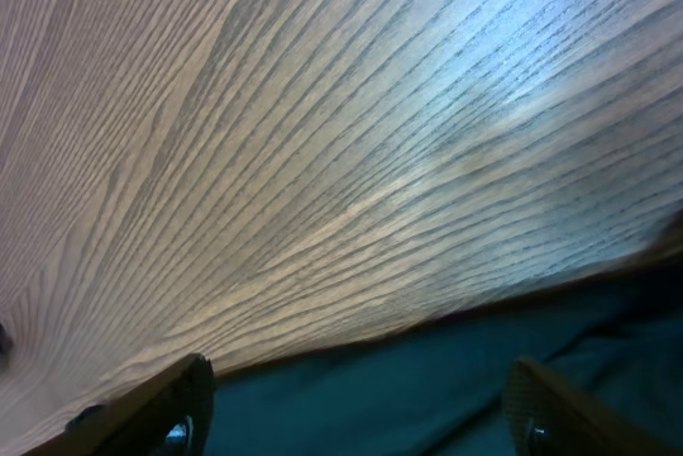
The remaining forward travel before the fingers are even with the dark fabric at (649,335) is 7.1 cm.
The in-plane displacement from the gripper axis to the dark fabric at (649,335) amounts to 12.7 cm to the right and 4.6 cm down.
